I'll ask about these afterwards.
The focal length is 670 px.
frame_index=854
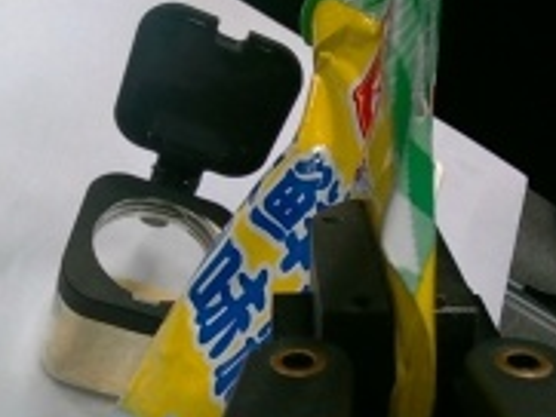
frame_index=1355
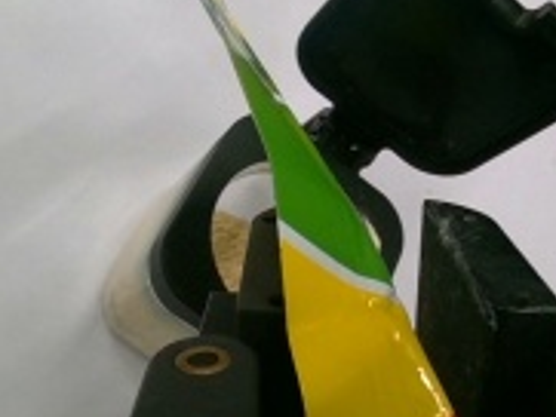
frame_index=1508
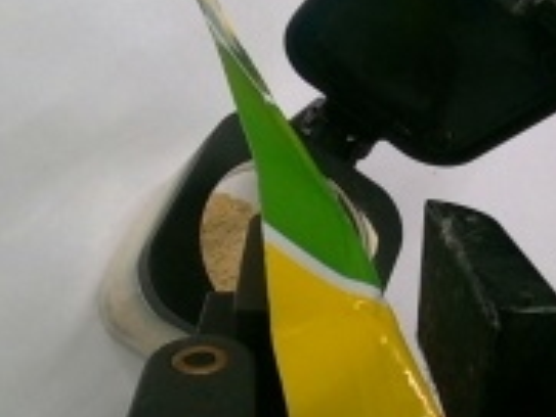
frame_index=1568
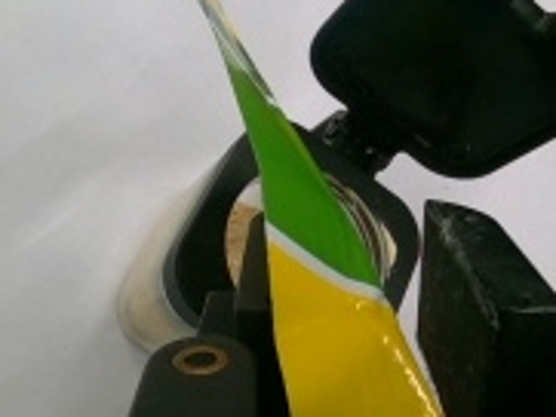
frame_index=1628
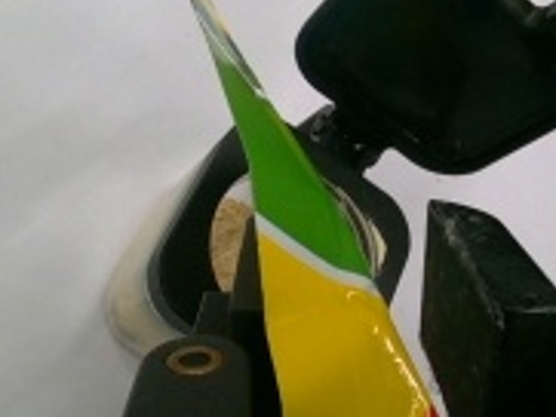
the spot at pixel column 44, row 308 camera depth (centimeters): 24.8
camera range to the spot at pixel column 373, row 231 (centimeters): 21.9
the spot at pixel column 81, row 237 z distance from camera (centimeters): 26.1
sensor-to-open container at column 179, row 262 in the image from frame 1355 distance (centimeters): 19.7
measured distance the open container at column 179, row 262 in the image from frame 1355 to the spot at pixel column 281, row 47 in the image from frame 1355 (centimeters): 17.3
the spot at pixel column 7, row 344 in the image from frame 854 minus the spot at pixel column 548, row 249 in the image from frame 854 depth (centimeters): -122.7
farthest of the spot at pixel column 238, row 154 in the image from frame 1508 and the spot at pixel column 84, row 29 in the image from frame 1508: spot at pixel column 84, row 29 in the image from frame 1508
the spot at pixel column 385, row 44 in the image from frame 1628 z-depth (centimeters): 19.1
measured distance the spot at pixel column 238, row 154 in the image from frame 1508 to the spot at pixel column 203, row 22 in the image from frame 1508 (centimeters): 12.5
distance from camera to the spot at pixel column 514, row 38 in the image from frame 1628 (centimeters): 17.4
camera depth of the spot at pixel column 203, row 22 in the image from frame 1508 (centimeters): 31.0
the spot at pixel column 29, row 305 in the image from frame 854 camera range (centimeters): 34.4
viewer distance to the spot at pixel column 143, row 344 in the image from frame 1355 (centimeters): 24.6
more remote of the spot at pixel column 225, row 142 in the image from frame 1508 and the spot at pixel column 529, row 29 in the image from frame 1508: spot at pixel column 225, row 142 in the image from frame 1508
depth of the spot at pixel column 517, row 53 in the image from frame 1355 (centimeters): 18.6
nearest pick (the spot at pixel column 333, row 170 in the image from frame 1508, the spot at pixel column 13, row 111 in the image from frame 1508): spot at pixel column 333, row 170 in the image from frame 1508
